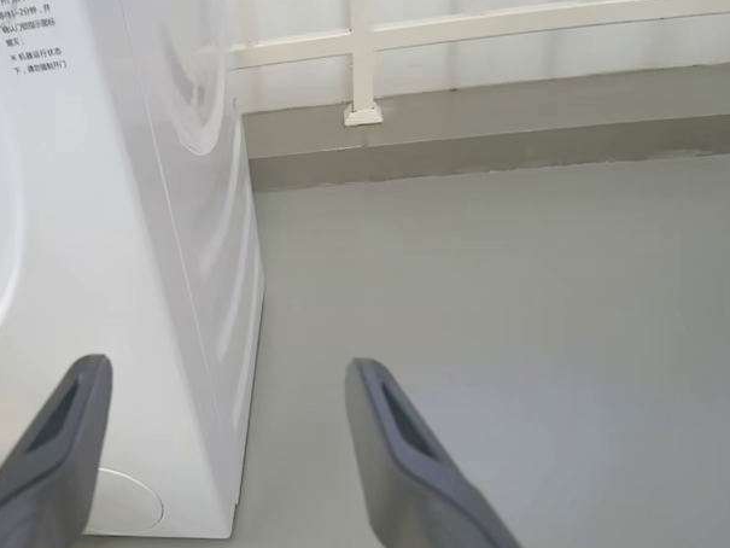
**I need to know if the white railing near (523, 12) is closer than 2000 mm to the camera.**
Yep.

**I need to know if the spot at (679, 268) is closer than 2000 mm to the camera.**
Yep.

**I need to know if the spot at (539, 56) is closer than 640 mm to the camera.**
Nope.

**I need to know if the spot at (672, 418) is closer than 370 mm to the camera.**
Nope.

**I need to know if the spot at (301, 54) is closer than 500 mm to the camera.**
Nope.

